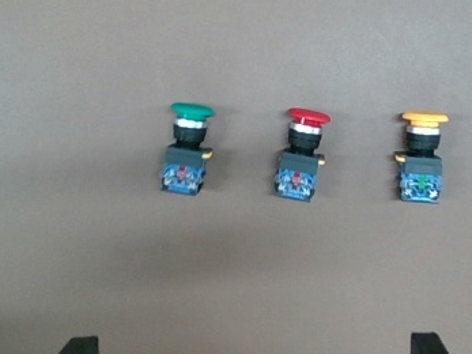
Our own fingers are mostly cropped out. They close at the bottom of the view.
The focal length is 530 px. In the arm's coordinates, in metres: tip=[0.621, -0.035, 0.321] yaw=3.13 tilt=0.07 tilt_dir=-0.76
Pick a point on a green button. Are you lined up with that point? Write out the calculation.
Green button: pixel (188, 150)
Spot straight below the gripper: (293, 197)
Gap right in the picture ≈ -0.090 m
Gap up in the picture ≈ 0.042 m
Picture right, in the arm's axes = (cos(yaw), sin(yaw)) = (cos(3.13), sin(3.13)) = (-1.000, 0.012)
Picture up, in the arm's axes = (-sin(yaw), cos(yaw)) = (-0.012, -1.000)
Move = gap right · picture right + gap up · picture up = -0.090 · (-1.000, 0.012) + 0.042 · (-0.012, -1.000) = (0.089, -0.043) m
New position = tip + move = (0.621, -0.035) + (0.089, -0.043) = (0.710, -0.078) m
Length of the move = √(0.089² + (-0.043)²) = 0.099 m
Lined up (within 0.02 m)? 0.099 ≥ 0.02, so no
